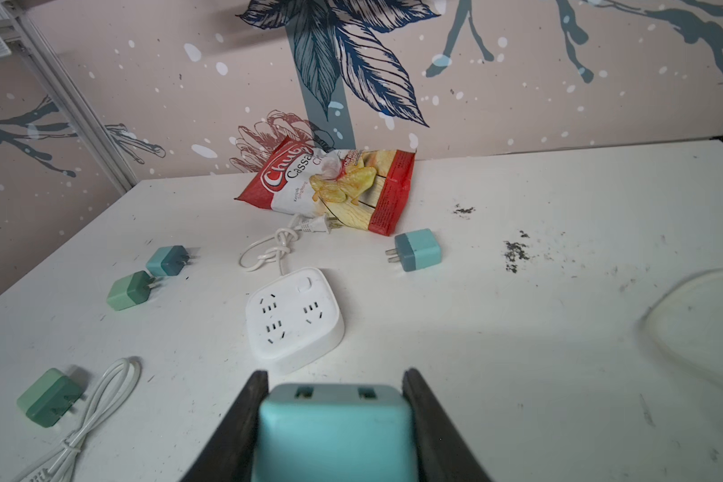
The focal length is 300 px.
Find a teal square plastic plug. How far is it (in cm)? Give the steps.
Pixel: (416, 253)
Edges: (408, 232), (417, 268)
Span in pixels = √((417 - 408)² + (268 - 232)²) = 37 px
Real span ≈ 4.3 cm
Distance = focal length · real span / span in pixels = 300 · 4.3 / 37 = 34.9 cm
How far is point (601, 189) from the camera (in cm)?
39.9
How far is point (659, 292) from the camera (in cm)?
28.3
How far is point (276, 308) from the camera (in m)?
0.334
